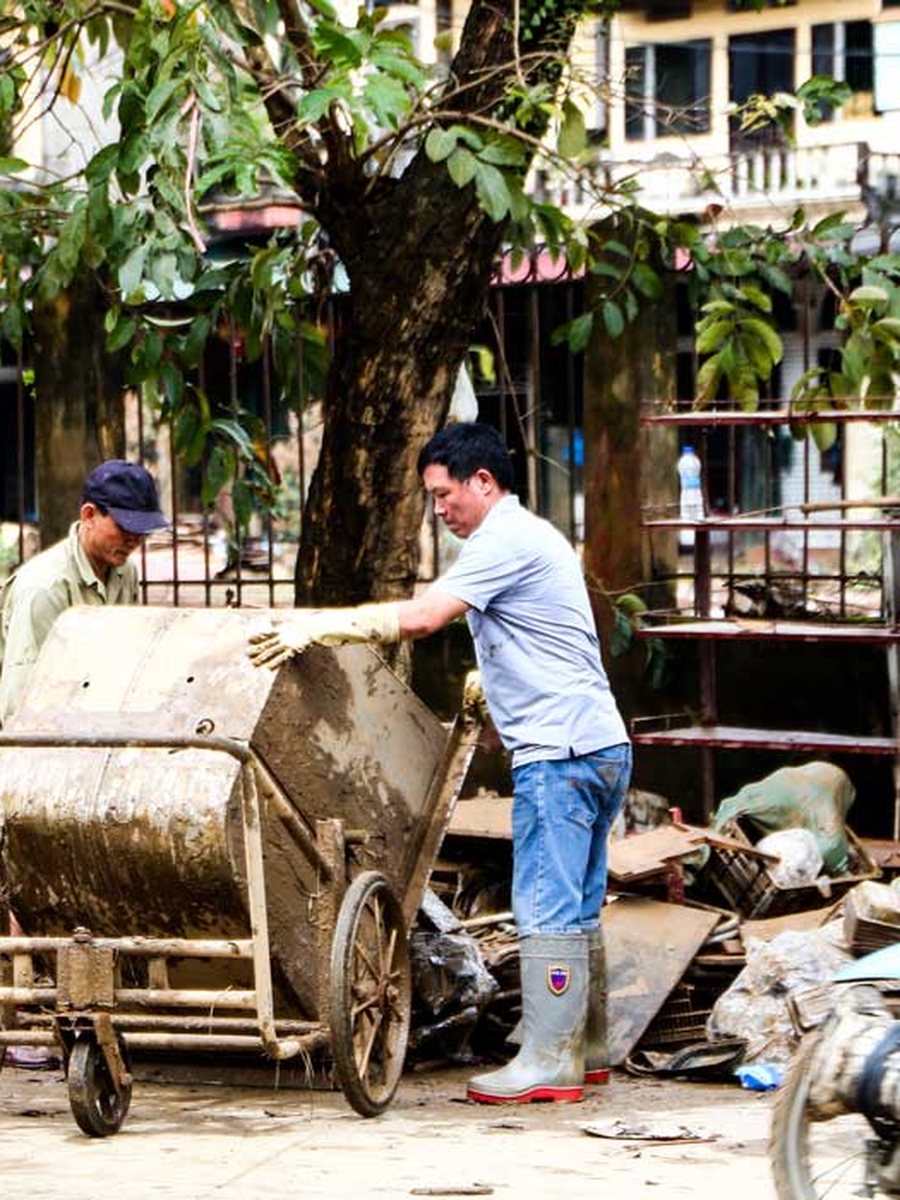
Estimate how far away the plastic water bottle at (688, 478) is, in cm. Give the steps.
Endpoints: (687, 445), (692, 521)
True span: about 32.1 cm
Span in pixels = sqrt((692 - 687)^2 + (521 - 445)^2) = 76 px
Focal length: about 3950 px
Depth = focal length * true span / span in pixels = 3950 * 32.1 / 76 = 1668.4 cm
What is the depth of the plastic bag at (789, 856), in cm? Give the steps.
Endpoints: (757, 849), (821, 849)
True span: about 23.5 cm
Span in pixels = 821 - 757 = 64 px
Depth = focal length * true span / span in pixels = 3950 * 23.5 / 64 = 1450.4 cm
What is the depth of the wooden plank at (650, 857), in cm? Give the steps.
Endpoints: (608, 863), (704, 839)
True span: about 35.0 cm
Span in pixels = sqrt((704 - 608)^2 + (863 - 839)^2) = 99 px
Depth = focal length * true span / span in pixels = 3950 * 35.0 / 99 = 1396.5 cm
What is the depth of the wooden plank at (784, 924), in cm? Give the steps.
Endpoints: (739, 936), (842, 906)
True span: about 37.1 cm
Span in pixels = sqrt((842 - 739)^2 + (936 - 906)^2) = 107 px
Depth = focal length * true span / span in pixels = 3950 * 37.1 / 107 = 1369.6 cm
